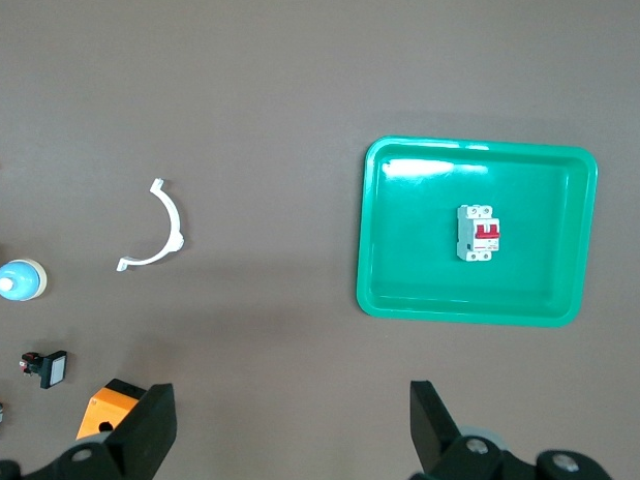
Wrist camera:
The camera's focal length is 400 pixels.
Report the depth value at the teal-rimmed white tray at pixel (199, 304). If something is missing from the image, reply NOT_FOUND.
NOT_FOUND

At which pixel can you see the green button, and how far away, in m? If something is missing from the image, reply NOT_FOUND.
NOT_FOUND

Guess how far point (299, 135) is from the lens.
0.590m

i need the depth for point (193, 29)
0.576m

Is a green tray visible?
Yep

